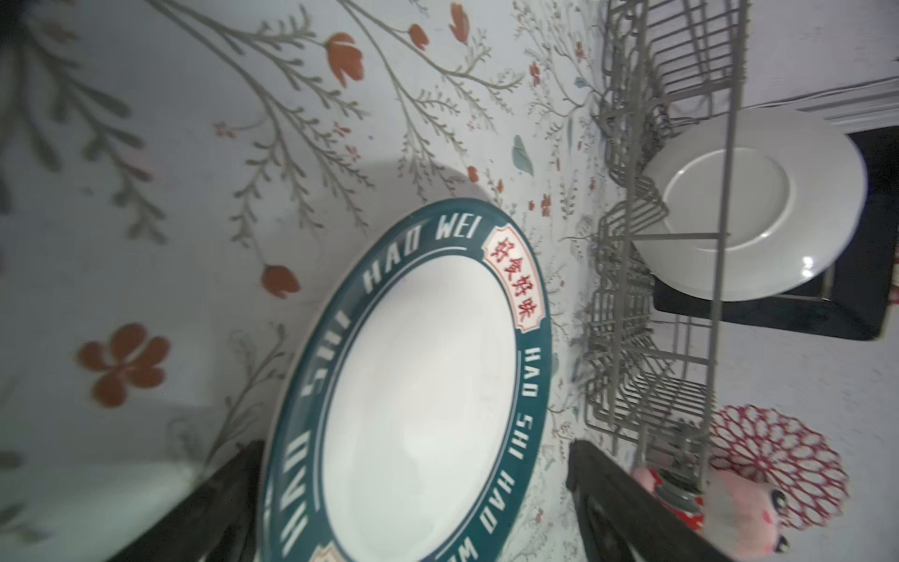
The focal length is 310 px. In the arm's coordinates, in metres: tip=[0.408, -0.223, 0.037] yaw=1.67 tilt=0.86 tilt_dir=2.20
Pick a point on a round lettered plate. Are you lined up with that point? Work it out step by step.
Round lettered plate: at (418, 388)
Going straight down, the gripper lands at: (373, 421)
Error right in the picture ≈ 0.022 m
Error up in the picture ≈ 0.004 m
Picture right, in the arm's axes = (cos(yaw), sin(yaw)) = (cos(1.67), sin(1.67)) = (-0.099, 0.995)
Picture up, in the arm's axes = (-sin(yaw), cos(yaw)) = (-0.995, -0.099)
Move = error right × picture right + error up × picture up = 0.022 × (-0.099, 0.995) + 0.004 × (-0.995, -0.099) = (-0.006, 0.021) m
Goal = tip + move = (0.408, -0.223) + (-0.006, 0.021) = (0.402, -0.202) m
Length of the move = √((-0.006)² + 0.021²) = 0.022 m
Lined up (within 0.02 m)? 0.022 ≥ 0.02, so no
